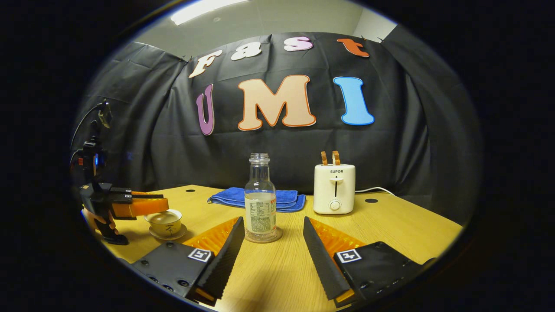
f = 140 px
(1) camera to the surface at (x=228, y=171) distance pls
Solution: 28.7 in
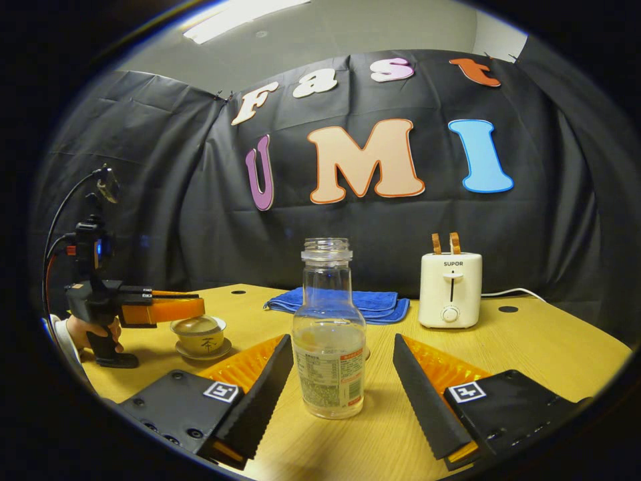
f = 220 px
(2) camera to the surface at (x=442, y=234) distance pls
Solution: 20.8 in
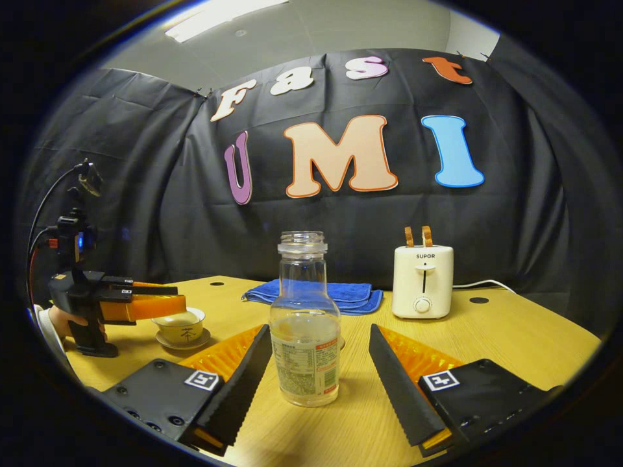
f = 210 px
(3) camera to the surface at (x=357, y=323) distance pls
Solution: 15.0 in
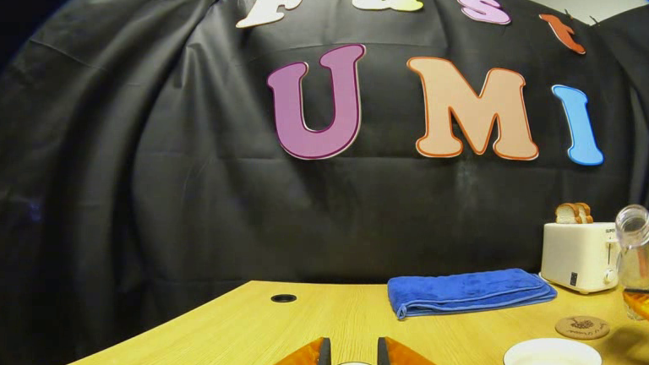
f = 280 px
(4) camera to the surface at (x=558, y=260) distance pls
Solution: 17.0 in
